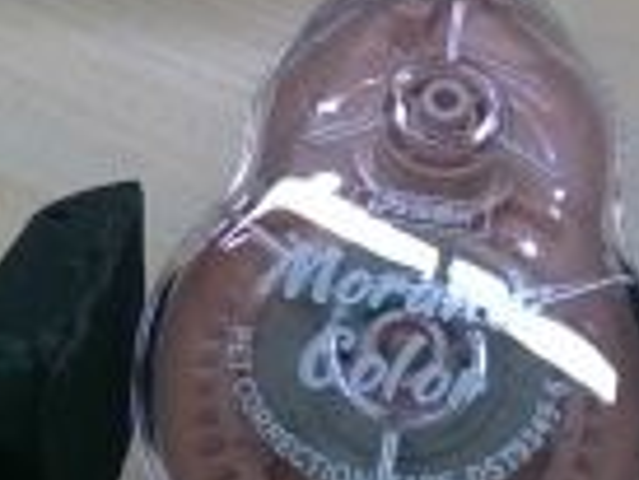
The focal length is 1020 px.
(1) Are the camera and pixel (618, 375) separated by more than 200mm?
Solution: No.
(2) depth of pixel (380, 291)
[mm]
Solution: About 84mm.
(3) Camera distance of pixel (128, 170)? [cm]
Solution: About 15.2cm.
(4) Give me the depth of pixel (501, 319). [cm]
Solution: About 8.4cm.
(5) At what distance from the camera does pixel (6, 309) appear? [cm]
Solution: About 7.6cm.
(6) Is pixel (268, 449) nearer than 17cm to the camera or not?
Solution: Yes.
